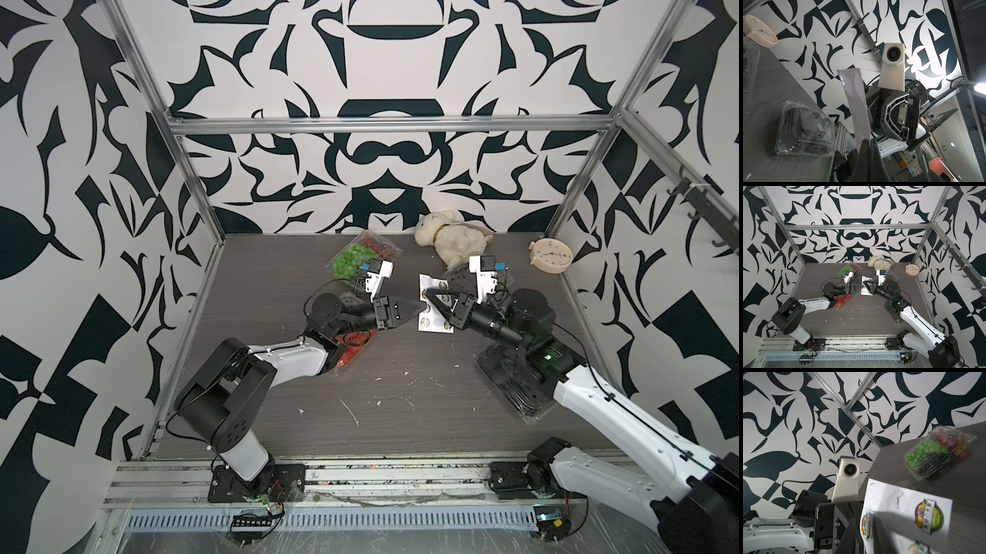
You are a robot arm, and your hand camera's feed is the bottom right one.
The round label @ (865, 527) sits 0.7 cm from the gripper's fingertips.
